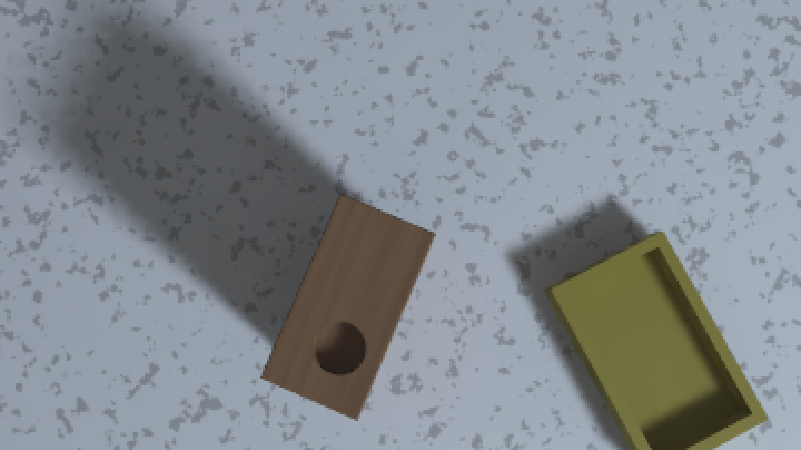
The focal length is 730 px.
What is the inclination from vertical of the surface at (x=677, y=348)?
90 deg
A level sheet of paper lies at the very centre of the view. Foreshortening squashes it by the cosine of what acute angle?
7 deg
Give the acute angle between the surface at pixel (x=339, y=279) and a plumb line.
90 deg
